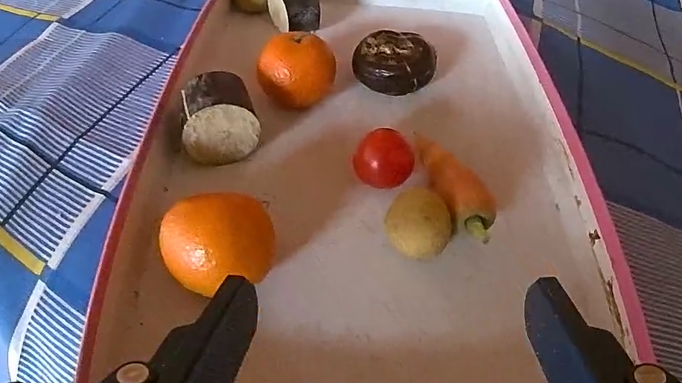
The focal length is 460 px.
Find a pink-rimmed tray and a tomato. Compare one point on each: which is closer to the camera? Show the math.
Pink-rimmed tray: at (391, 381), depth ~ 14.4 cm
Tomato: at (383, 162), depth ~ 18.6 cm
Compare the depths: 14.4 < 18.6
Answer: pink-rimmed tray
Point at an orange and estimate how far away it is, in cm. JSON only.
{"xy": [217, 236], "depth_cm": 13.6}
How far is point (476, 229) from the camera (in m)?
0.17
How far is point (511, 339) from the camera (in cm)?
15.9
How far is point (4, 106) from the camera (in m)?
0.21
